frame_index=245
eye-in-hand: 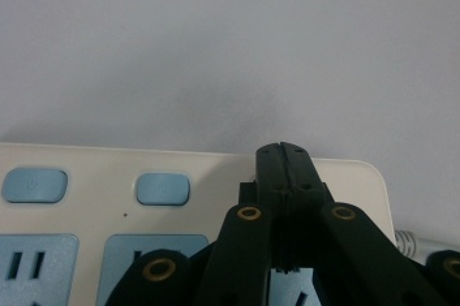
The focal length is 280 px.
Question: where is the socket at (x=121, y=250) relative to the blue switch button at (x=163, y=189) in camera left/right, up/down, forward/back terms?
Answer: Left 1.1 centimetres / down 1.9 centimetres / back 0.8 centimetres.

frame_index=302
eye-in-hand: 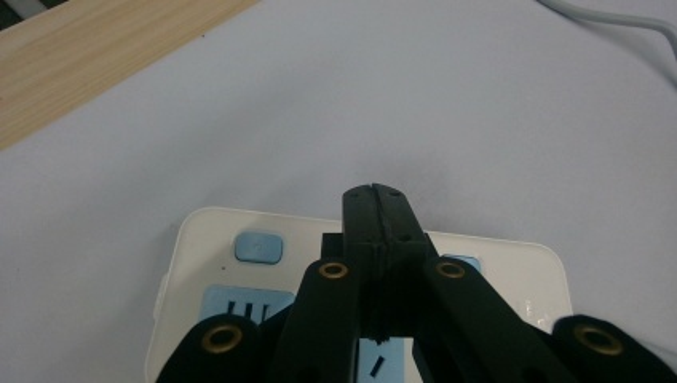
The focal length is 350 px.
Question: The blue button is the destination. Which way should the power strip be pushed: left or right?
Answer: Left.

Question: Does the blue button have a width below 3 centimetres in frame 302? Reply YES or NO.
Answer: YES.

